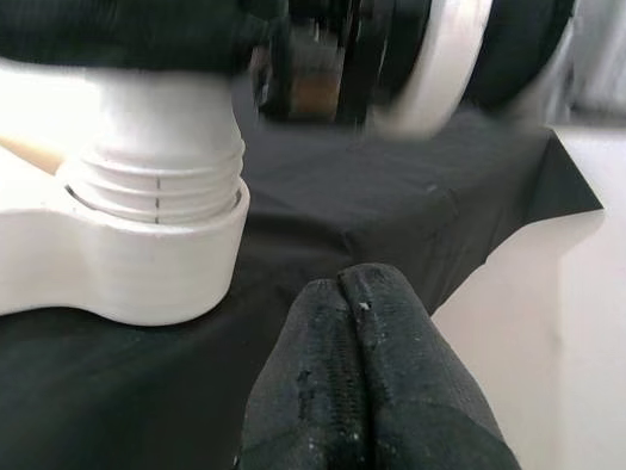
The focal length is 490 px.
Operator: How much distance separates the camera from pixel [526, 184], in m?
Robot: Approx. 0.509 metres.
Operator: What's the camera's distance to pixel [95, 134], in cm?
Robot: Approx. 16.1 centimetres.
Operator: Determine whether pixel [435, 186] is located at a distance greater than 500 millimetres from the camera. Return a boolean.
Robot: False
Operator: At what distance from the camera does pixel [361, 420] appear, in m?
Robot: Approx. 0.060 metres.
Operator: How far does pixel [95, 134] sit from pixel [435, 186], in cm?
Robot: Approx. 25.7 centimetres.
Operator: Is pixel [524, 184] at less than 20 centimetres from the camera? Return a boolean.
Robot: False
